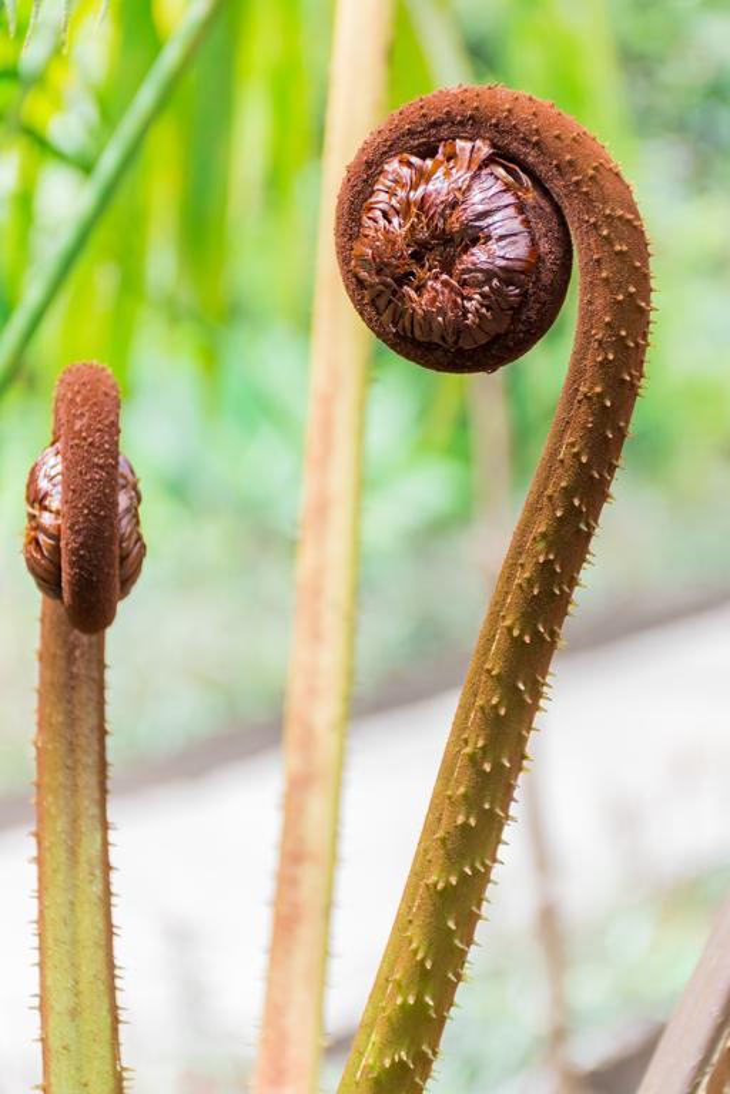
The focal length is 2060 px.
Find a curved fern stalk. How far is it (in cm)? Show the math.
Pixel: (76, 724)
Edges: (76, 1089), (81, 365)
Size in pixels = √((81 − 76)² + (1089 − 365)²) = 724 px
Actual size ≈ 18.5 cm
Depth = focal length × actual size / size in pixels = 2060 × 18.5 / 724 = 52.6 cm
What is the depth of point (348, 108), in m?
0.692
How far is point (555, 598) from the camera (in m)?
0.478
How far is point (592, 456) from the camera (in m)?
0.471
